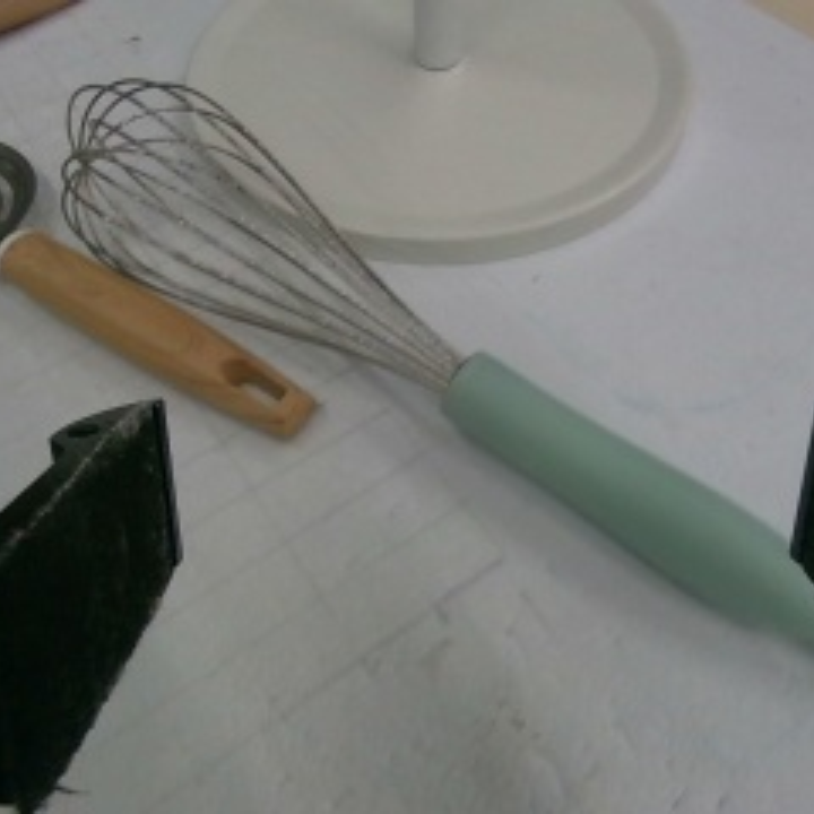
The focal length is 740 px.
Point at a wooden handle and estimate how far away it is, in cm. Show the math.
Pixel: (86, 293)
Edges: (138, 360), (169, 307)
Apparent size = sqrt((169 - 138)^2 + (360 - 307)^2) = 61 px
True size ≈ 1.9 cm
Depth = focal length * true size / apparent size = 740 * 1.9 / 61 = 23.0 cm
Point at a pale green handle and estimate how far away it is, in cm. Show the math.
Pixel: (720, 551)
Edges: (638, 558), (689, 478)
Apparent size = sqrt((689 - 638)^2 + (558 - 478)^2) = 95 px
True size ≈ 2.5 cm
Depth = focal length * true size / apparent size = 740 * 2.5 / 95 = 19.5 cm
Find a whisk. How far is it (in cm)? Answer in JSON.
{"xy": [188, 211], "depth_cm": 27.7}
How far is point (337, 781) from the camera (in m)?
0.175
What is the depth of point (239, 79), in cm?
30.2
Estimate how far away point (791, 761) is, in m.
0.174
